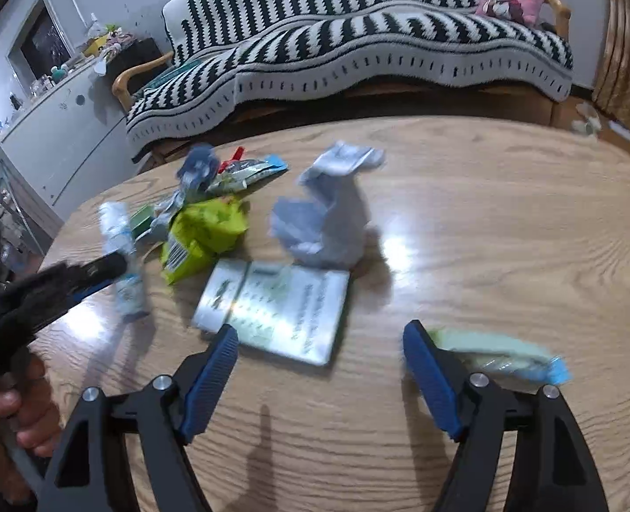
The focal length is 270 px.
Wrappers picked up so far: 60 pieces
Query: Depth of the spot @ x=276, y=307 from the viewer? Tell me briefly.
Result: 0.160 metres.
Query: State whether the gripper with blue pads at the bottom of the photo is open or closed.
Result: Open
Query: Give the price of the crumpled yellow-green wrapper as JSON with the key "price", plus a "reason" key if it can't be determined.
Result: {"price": null, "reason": "The photo can't show what it cost."}
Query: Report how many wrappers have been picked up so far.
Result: 60 pieces
Query: Compare the depth of the black-and-white striped blanket @ x=364, y=58 and the table @ x=518, y=234; which is closer to the camera? Tell me briefly.
Result: Should be the table.
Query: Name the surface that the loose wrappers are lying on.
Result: A wooden table
Query: The surface at x=470, y=245 or the strip @ x=117, y=229: which one is farther away from the camera? Answer in a sentence.
Result: That's the strip @ x=117, y=229.
